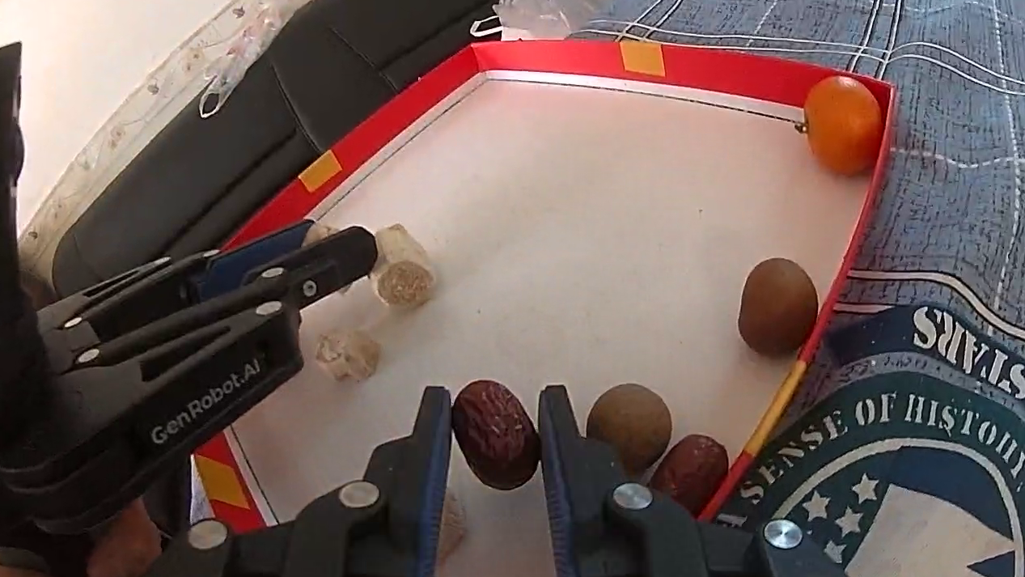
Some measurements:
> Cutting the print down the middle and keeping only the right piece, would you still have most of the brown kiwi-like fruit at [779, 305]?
Yes
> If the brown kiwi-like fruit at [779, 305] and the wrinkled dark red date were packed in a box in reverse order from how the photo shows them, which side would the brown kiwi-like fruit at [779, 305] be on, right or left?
Left
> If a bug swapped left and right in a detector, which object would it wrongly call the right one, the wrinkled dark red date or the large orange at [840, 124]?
The wrinkled dark red date
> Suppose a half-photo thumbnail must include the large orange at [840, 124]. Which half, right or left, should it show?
Right
